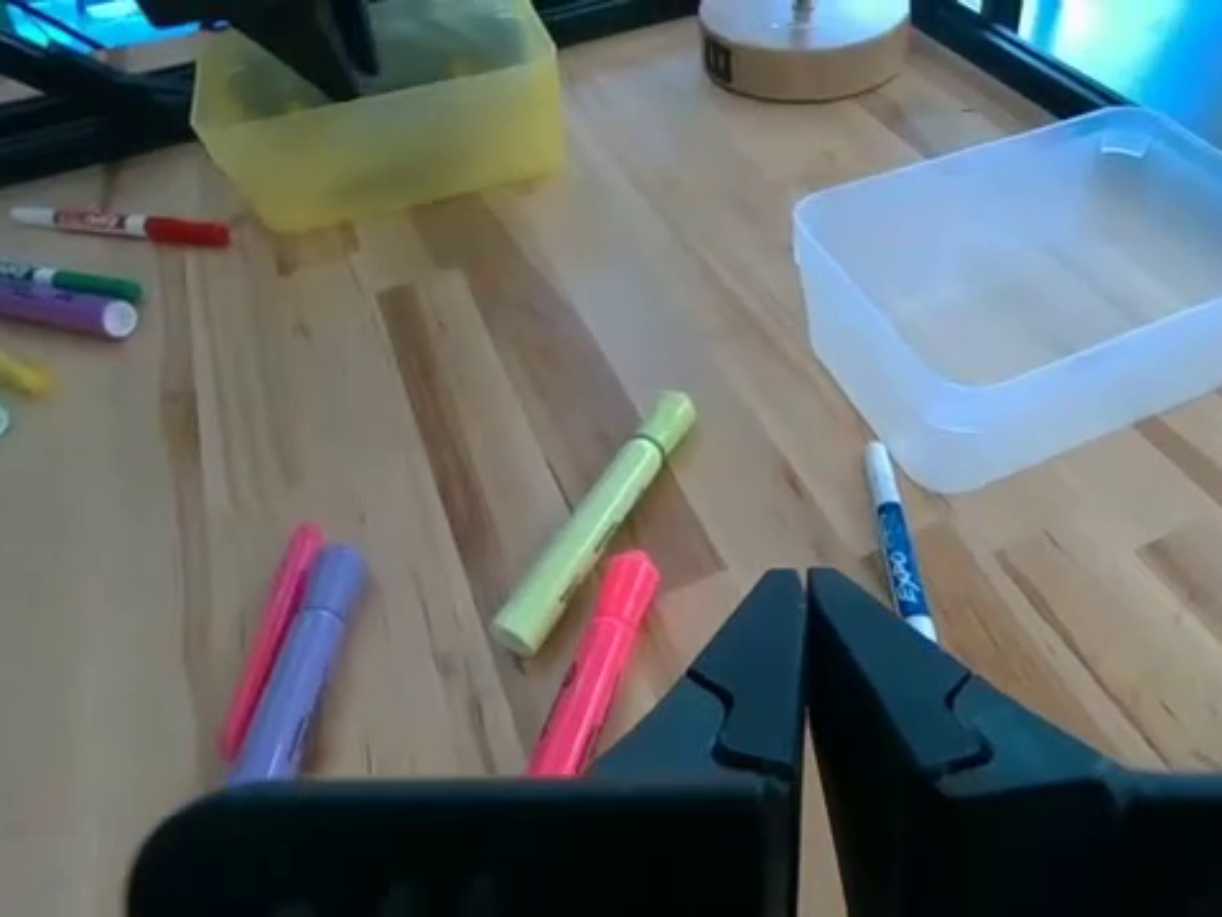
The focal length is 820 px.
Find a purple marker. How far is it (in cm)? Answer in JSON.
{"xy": [271, 750], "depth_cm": 24.9}
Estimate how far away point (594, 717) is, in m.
0.254
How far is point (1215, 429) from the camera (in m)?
0.335
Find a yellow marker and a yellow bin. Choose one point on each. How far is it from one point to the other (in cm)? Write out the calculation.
Yellow marker: pixel (21, 378), depth ≈ 37.7 cm
Yellow bin: pixel (327, 164), depth ≈ 42.9 cm
Gap in the image plane ≈ 16.6 cm
Depth gap = 42.9 − 37.7 = 5.2 cm
Straight-line distance = √(gap in the image plane² + depth gap²) = √(16.6² + 5.2²) = 17.4 cm
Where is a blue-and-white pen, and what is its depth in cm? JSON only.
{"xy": [877, 459], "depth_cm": 32.2}
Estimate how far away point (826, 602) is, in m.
0.092
